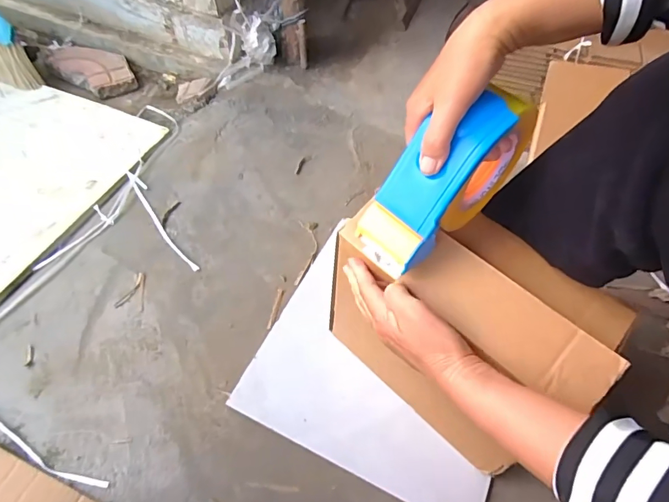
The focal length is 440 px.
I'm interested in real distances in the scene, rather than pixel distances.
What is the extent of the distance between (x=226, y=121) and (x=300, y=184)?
220mm

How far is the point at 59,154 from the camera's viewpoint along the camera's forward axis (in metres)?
0.829

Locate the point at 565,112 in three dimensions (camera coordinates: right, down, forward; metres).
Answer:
(0.383, -0.230, 0.725)

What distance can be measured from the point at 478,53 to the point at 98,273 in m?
0.621

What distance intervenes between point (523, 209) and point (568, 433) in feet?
0.683

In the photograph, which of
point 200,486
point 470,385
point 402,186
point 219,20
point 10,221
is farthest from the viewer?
point 219,20

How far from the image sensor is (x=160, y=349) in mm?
617

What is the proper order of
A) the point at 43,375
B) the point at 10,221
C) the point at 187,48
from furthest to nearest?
the point at 187,48
the point at 10,221
the point at 43,375

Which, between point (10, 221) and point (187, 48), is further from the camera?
point (187, 48)

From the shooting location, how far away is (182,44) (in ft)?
3.271

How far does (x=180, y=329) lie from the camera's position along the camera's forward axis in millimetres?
636

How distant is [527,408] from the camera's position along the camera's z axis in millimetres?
298

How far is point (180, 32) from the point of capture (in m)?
0.970

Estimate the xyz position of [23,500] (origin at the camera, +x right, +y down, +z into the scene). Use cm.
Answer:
(-35.5, 28.6, 50.2)

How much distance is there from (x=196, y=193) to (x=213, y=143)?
122mm

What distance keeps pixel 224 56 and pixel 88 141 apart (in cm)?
33.6

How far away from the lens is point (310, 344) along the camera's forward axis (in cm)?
61.7

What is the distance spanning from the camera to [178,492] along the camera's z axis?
0.517 metres

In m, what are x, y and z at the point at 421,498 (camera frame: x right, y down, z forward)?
(0.100, 0.285, 0.504)

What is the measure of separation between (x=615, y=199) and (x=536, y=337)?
0.436 ft

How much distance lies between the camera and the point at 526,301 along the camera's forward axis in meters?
0.375

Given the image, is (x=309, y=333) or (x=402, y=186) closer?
(x=402, y=186)

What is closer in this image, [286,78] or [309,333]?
[309,333]
